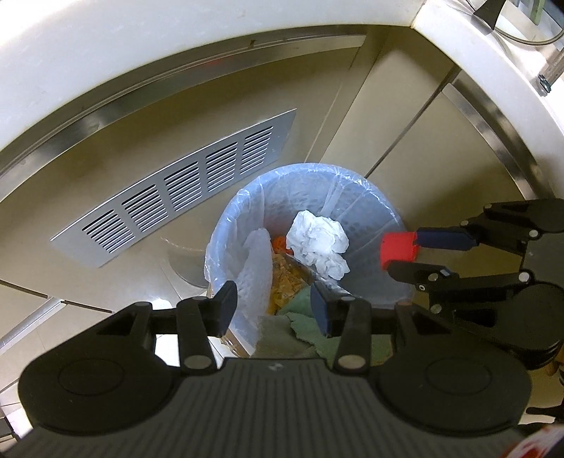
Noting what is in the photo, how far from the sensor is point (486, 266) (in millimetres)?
229

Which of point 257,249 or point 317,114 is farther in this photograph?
point 257,249

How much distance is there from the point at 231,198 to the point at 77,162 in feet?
0.643

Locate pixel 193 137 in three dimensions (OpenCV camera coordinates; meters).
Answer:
(-0.058, -0.060, 0.168)

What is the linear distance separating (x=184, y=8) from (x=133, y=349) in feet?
0.369

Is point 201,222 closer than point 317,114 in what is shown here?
No

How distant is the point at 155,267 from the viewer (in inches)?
12.02

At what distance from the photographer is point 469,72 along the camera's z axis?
139 millimetres

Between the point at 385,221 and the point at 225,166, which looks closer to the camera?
the point at 225,166

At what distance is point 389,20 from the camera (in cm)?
13.4

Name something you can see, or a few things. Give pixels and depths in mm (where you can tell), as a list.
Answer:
- pale blue mesh trash bin (370, 218)
- green cloth (310, 331)
- crumpled white paper towel (317, 243): 363 mm
- silver vent grille (176, 190): 209 mm

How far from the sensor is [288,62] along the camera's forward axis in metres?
0.160

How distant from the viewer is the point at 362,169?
338mm

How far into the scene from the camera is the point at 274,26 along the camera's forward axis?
98mm

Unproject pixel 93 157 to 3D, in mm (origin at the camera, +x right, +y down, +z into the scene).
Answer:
(-103, -38, 119)

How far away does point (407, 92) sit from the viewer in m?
0.221

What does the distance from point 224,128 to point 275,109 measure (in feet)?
0.160

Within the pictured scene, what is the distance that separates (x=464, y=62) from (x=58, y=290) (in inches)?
15.71
